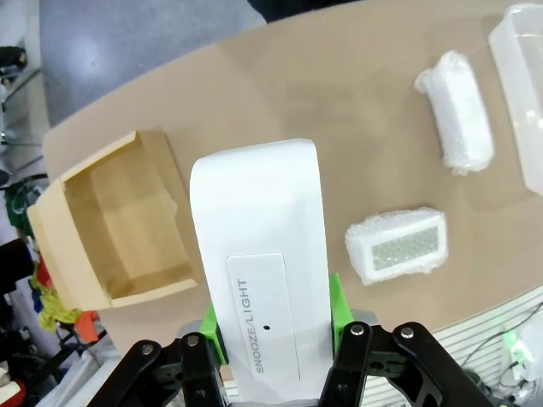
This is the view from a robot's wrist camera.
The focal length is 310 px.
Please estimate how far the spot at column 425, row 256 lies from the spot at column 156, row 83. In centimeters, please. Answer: 51.9 centimeters.
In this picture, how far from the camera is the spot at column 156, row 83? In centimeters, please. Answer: 48.4 centimeters.
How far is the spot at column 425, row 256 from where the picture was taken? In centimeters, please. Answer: 42.2 centimeters.
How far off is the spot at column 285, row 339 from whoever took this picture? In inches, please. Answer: 4.4 inches.
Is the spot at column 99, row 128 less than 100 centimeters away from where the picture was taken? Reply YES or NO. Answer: YES.
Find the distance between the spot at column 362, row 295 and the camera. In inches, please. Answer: 19.9 inches.
